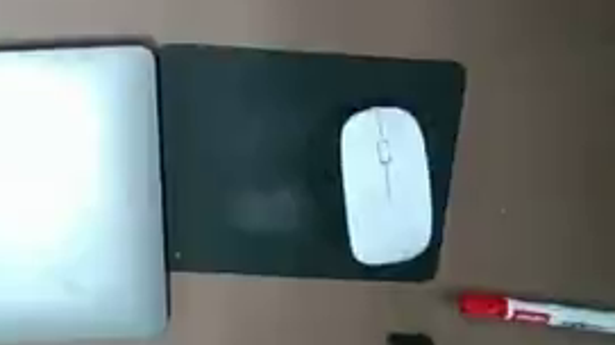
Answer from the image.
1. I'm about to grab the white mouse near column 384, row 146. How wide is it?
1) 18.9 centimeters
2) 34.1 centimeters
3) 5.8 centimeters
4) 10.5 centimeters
3) 5.8 centimeters
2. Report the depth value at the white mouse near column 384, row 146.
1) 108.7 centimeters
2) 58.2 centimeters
2) 58.2 centimeters
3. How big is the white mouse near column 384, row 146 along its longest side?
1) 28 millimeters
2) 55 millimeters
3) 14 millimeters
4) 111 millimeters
4) 111 millimeters
